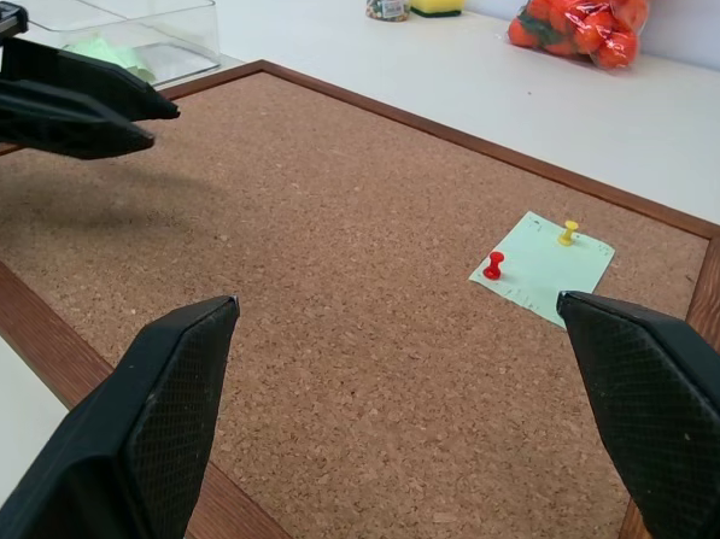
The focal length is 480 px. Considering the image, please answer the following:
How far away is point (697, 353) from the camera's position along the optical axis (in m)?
0.07

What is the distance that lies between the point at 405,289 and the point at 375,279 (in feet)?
0.05

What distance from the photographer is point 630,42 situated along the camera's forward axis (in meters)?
0.49

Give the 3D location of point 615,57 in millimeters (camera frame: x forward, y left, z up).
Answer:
(501, -271, 225)

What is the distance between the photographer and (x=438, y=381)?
0.580 ft

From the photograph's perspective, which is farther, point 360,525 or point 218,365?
point 360,525

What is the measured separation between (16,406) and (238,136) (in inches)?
8.09

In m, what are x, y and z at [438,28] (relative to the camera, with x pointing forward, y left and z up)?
(0.598, -0.099, 0.306)

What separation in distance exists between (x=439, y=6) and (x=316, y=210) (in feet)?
1.71

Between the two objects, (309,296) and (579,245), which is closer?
(309,296)

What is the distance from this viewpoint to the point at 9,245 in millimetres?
215

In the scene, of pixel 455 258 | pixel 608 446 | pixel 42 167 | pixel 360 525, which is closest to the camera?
pixel 608 446

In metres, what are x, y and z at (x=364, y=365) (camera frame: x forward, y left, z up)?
(0.180, -0.002, -0.037)

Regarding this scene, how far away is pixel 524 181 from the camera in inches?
11.61

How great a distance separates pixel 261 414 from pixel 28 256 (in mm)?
139

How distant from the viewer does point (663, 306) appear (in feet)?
0.71

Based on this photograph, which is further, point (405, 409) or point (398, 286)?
point (398, 286)

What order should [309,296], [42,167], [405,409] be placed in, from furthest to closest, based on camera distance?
[42,167]
[309,296]
[405,409]

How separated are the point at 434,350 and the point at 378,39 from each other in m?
0.47

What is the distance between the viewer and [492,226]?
0.26 m

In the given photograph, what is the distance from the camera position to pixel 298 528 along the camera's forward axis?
135mm

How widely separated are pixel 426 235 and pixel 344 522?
145 mm

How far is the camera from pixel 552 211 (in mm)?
272
